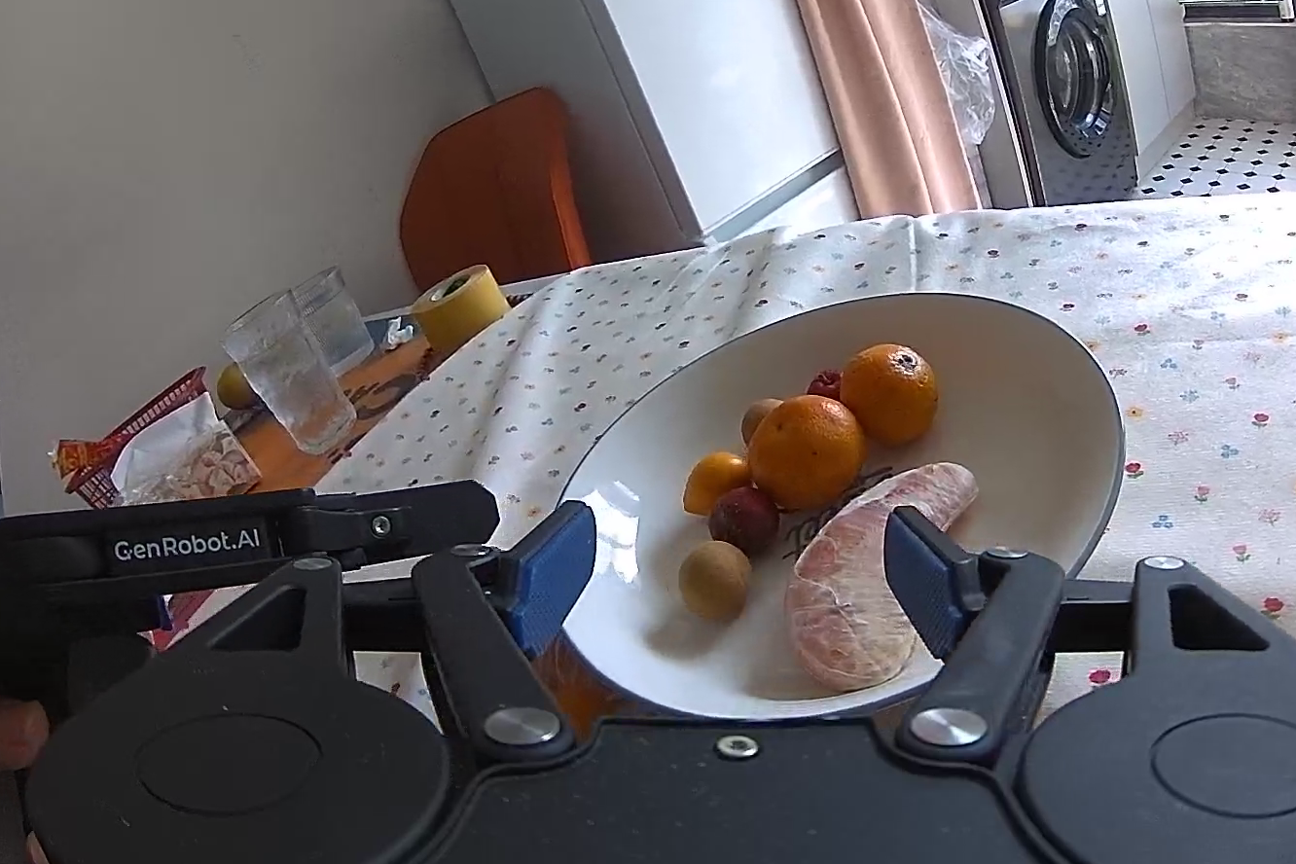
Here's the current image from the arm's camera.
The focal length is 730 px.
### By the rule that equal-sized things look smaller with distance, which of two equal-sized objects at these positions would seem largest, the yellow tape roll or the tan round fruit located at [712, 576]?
the tan round fruit

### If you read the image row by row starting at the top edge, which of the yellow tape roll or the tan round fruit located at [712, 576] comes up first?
the yellow tape roll

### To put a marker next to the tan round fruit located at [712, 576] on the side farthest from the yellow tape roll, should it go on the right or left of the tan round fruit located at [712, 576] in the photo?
right

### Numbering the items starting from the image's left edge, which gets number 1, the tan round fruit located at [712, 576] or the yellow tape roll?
the yellow tape roll

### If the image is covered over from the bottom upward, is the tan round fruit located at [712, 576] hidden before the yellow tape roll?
yes

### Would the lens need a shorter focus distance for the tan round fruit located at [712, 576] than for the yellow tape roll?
yes

